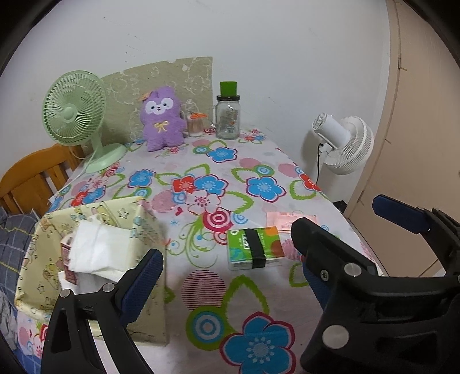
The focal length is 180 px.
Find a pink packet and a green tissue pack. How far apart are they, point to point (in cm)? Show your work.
Pink packet: at (281, 220), depth ≈ 28.0 cm
Green tissue pack: at (251, 248), depth ≈ 22.2 cm
Difference across the image ≈ 6.4 cm
Depth difference = 28.0 - 22.2 = 5.8 cm
Straight-line distance = √(difference across the image² + depth difference²) = √(6.4² + 5.8²) = 8.6 cm
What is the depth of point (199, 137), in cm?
56.2
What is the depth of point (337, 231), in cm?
26.9
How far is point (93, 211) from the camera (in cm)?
17.6
